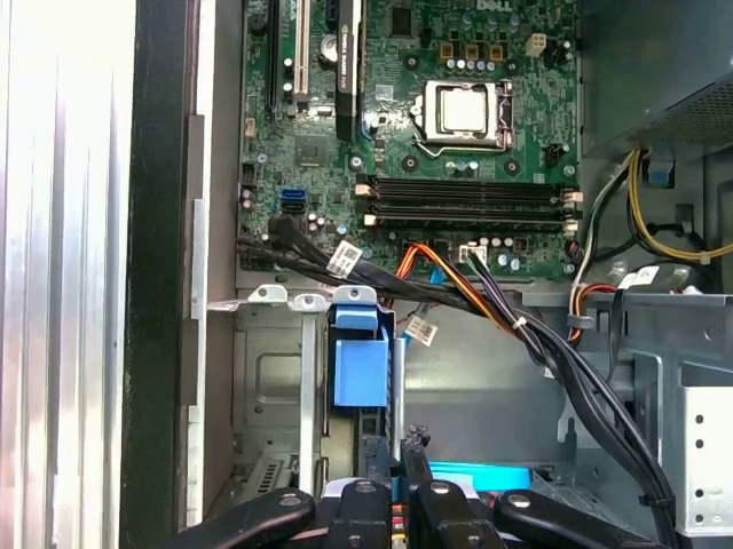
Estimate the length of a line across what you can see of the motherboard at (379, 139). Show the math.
Physical span ≈ 24.4 cm
Edge pixels: (242, 139), (575, 139)
Apparent span = 575 - 242 = 333 px
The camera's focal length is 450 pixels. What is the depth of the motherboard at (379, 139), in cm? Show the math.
Distance from the camera = focal length * physical span / apparent span = 450 * 24.4 / 333 = 33.0 cm
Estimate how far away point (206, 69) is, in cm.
17.1
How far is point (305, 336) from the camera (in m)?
0.183
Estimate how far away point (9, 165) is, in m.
0.323
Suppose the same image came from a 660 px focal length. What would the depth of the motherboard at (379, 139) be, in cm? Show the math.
Distance from the camera = focal length * physical span / apparent span = 660 * 24.4 / 333 = 48.4 cm
